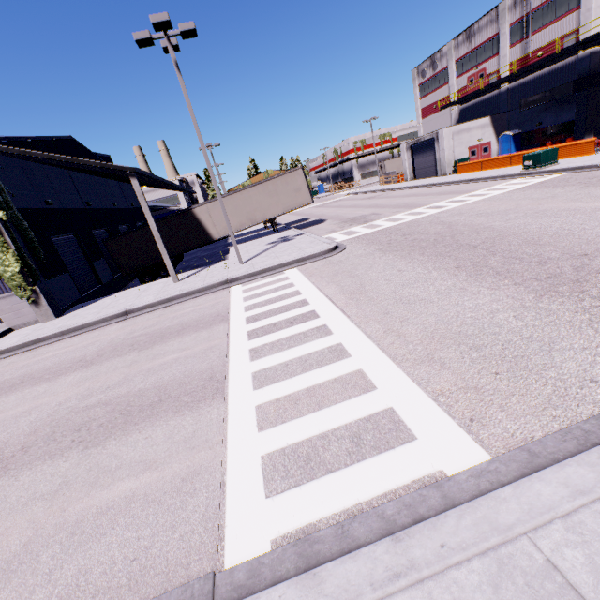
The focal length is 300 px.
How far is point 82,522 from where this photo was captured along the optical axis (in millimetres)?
3639

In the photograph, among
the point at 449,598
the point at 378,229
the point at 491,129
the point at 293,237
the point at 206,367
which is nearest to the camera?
the point at 449,598

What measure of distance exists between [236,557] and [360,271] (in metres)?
8.46

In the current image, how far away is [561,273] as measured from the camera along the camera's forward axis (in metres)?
6.46

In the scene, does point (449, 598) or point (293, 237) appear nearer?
point (449, 598)

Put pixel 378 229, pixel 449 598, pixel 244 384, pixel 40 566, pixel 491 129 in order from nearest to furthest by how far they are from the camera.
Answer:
pixel 449 598 < pixel 40 566 < pixel 244 384 < pixel 378 229 < pixel 491 129

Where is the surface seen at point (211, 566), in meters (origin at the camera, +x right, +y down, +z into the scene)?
(-0.83, 2.51, 2.82)

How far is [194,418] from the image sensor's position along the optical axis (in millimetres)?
4969

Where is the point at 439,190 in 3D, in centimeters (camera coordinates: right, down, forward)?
(1173, -920, 2528)

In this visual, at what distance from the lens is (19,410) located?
6.89 meters

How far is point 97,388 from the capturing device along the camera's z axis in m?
6.91

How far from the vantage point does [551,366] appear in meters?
4.08

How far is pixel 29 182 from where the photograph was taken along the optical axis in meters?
15.7

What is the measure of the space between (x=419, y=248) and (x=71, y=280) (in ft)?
59.0

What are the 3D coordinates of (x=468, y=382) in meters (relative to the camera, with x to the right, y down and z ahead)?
(2.34, 1.16, 4.18)

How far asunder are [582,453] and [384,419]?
6.26 feet

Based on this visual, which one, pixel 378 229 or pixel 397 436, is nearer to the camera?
pixel 397 436

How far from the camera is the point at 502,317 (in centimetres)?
547

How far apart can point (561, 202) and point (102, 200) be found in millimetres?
29160

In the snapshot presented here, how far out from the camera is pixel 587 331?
4.55 meters

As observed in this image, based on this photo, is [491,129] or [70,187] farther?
[491,129]

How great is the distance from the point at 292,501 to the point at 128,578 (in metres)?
1.69

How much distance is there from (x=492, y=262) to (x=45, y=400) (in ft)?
38.1
